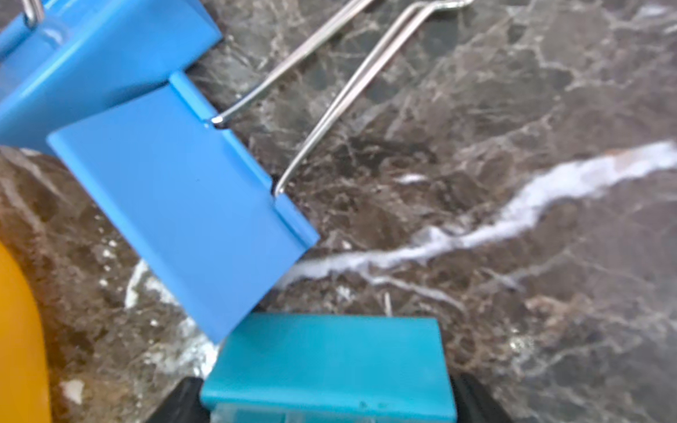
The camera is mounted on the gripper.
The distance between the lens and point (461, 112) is 3.6 in.
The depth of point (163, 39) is 3.2 in.
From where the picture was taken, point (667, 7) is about 3.4 in away.
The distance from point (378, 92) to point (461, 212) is 1.3 in.
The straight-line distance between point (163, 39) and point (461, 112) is 2.7 in.
